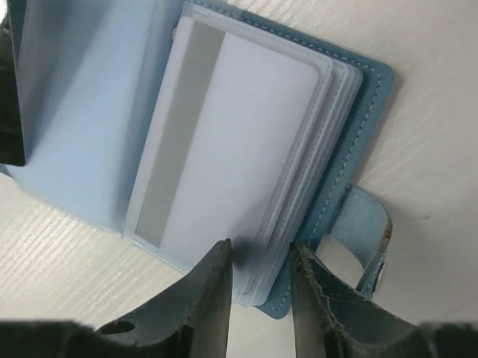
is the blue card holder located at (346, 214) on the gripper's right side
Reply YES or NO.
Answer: YES
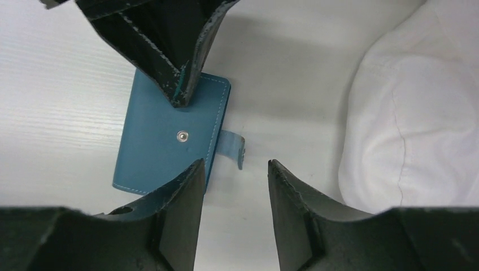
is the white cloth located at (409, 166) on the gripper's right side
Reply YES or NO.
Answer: YES
